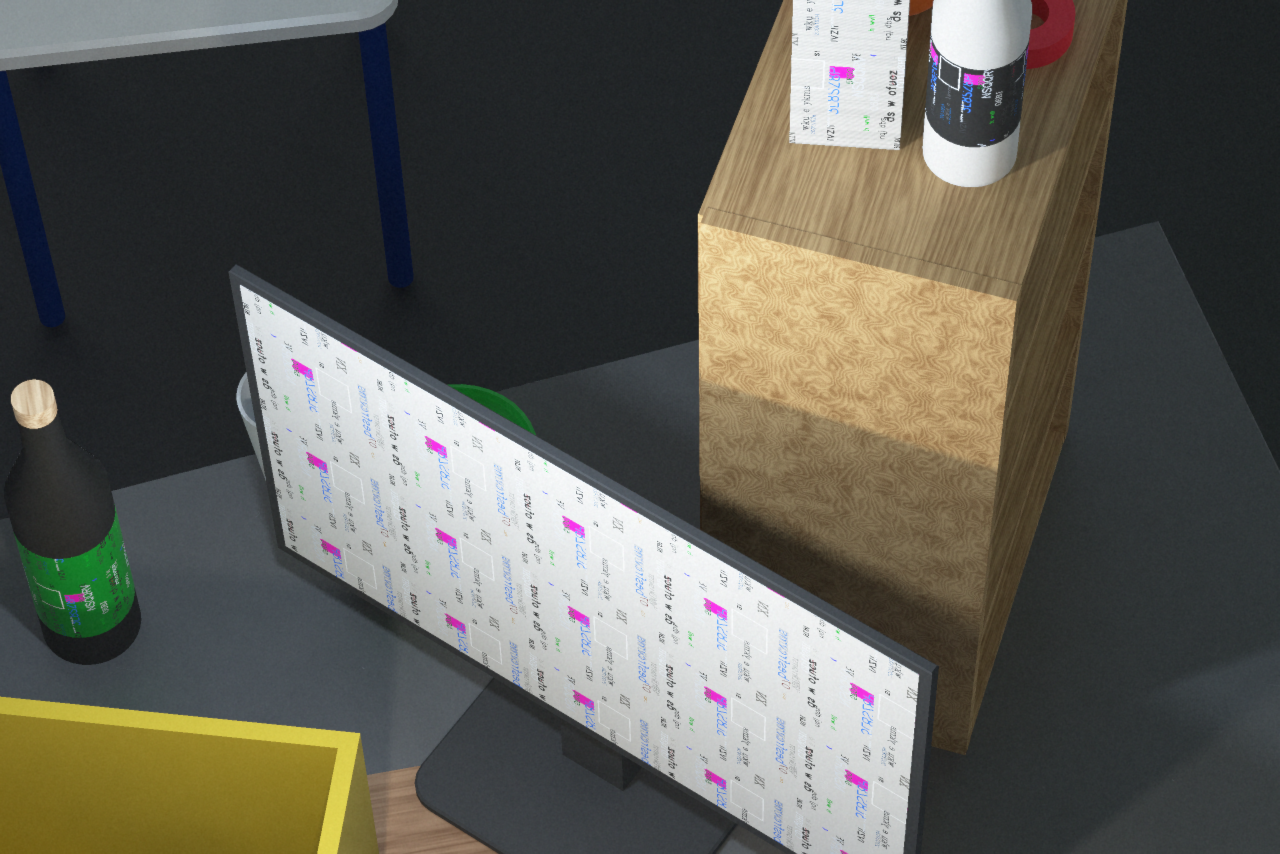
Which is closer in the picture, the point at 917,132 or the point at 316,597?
the point at 917,132

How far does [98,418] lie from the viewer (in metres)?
3.967

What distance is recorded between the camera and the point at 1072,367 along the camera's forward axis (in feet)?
9.339

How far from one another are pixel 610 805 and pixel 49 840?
40.9cm

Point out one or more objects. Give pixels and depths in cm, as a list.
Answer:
- monitor [580,622]: 256.1 cm

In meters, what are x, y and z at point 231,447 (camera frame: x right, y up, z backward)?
(-0.432, -0.022, -3.943)

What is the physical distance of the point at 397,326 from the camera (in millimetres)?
4029

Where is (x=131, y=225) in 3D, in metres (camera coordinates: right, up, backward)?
(-0.561, 0.222, -4.113)

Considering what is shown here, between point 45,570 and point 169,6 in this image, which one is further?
point 169,6

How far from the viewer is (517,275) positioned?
160.06 inches

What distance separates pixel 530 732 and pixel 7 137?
4.101ft

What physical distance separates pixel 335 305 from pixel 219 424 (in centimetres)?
19.4

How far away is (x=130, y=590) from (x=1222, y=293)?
1.620 metres

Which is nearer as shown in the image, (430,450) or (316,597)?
(430,450)

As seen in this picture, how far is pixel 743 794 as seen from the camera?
260.2 cm

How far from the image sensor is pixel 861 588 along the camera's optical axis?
263.0 centimetres

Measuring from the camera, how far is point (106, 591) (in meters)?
2.761

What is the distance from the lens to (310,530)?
272.4 cm
